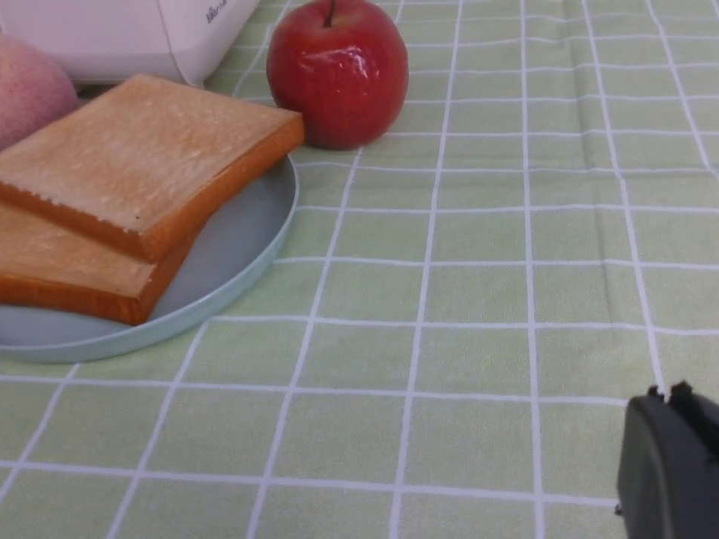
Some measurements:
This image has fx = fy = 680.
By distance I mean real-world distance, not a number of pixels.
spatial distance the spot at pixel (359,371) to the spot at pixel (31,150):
209 mm
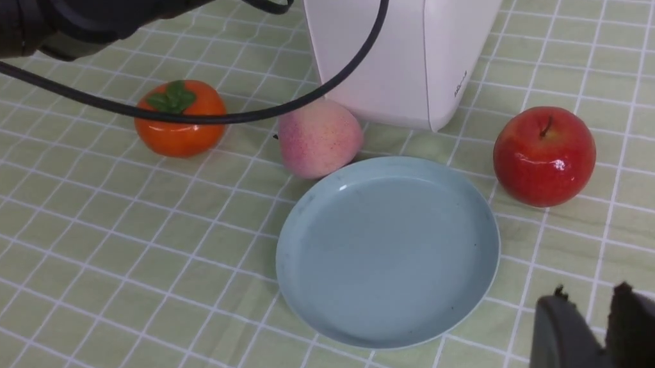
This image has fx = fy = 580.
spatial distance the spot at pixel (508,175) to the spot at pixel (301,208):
185 mm
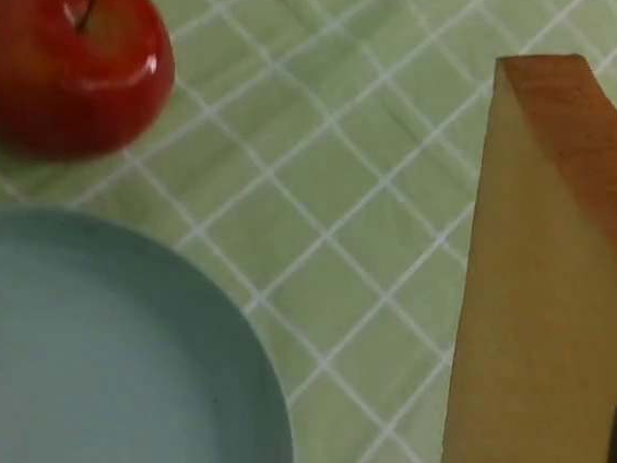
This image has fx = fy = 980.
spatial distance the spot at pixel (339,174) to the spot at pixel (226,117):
57 mm
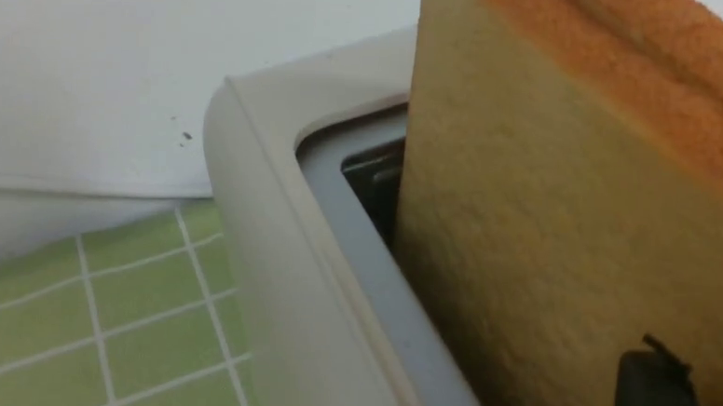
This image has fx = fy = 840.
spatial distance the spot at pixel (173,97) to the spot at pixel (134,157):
38 mm
